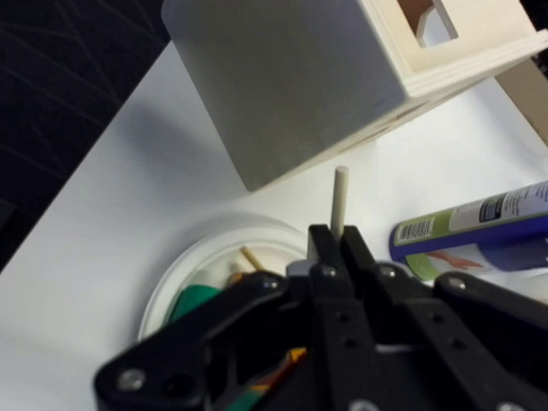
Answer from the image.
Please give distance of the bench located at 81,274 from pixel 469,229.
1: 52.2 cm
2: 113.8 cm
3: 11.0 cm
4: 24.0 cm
4
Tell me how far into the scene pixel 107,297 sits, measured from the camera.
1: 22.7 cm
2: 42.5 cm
1
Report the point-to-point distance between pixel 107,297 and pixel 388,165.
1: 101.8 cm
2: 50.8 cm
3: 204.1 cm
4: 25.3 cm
4
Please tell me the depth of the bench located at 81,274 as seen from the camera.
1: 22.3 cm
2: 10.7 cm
1
